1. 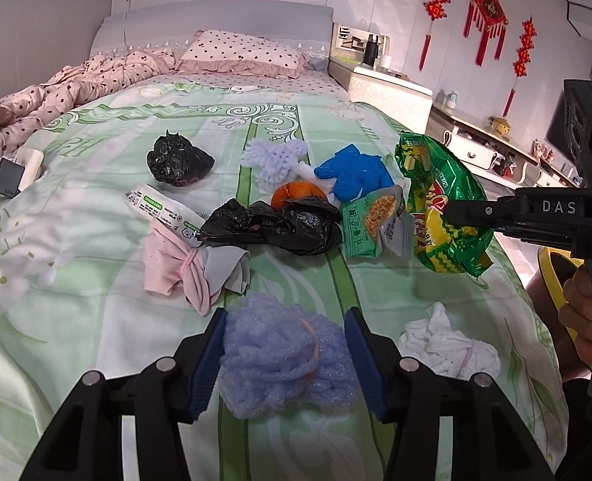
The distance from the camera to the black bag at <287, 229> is 211 mm.
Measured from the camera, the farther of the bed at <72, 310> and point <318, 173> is point <318, 173>.
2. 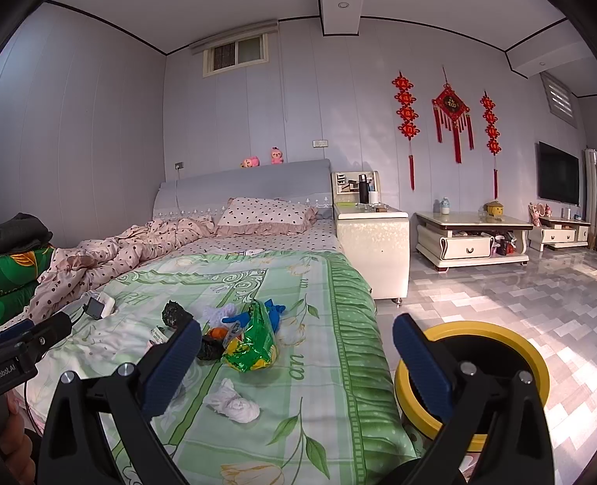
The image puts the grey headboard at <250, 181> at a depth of 2297 mm.
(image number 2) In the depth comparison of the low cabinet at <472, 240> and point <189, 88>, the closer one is the low cabinet at <472, 240>.
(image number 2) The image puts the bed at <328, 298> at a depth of 583 mm.
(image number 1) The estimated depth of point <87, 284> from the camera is 168 mm.
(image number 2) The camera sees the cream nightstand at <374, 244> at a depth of 1404 mm.
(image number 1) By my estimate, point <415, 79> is 1970 mm from the camera.
